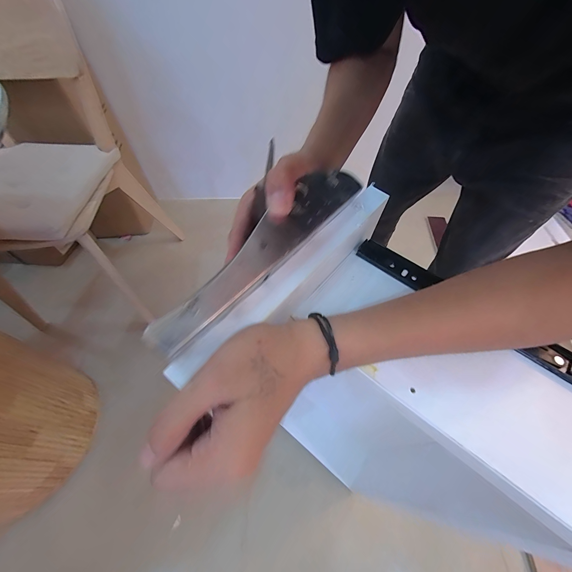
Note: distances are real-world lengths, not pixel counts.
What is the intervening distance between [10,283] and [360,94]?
60.23 inches

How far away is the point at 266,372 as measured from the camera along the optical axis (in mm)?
148

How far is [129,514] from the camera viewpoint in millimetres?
703

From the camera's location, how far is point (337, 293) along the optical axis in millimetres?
243

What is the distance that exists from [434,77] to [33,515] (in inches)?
50.07

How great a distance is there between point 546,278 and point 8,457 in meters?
0.908

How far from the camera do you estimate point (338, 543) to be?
25.07 inches

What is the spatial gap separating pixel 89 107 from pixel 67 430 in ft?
2.854

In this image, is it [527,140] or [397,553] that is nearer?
[527,140]

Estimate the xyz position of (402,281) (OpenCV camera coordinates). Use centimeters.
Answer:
(11.1, -0.4, 25.3)

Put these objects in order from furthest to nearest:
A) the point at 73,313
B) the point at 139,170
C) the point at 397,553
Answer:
the point at 139,170 → the point at 73,313 → the point at 397,553

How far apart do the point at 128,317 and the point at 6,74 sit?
0.808 metres

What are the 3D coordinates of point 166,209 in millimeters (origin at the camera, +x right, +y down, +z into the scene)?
(-612, -390, 1369)

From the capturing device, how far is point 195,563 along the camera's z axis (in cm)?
62.8

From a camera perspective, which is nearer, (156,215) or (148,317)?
(148,317)

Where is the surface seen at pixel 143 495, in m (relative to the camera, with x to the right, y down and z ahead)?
(-0.393, 0.577, 0.735)

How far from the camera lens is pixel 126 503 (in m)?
0.715

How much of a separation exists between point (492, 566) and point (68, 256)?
1.768 m

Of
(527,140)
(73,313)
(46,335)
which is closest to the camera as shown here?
(527,140)

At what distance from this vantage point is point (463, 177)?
48.0cm

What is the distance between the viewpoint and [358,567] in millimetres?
610

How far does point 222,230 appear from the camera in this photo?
4.536ft
